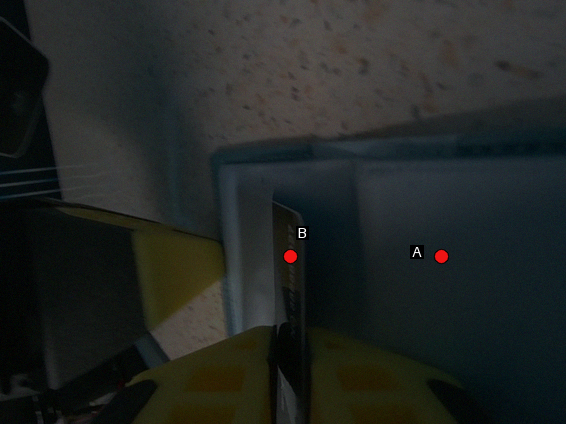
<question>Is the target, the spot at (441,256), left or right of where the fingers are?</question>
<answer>right</answer>
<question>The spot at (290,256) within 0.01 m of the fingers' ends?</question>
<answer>No</answer>
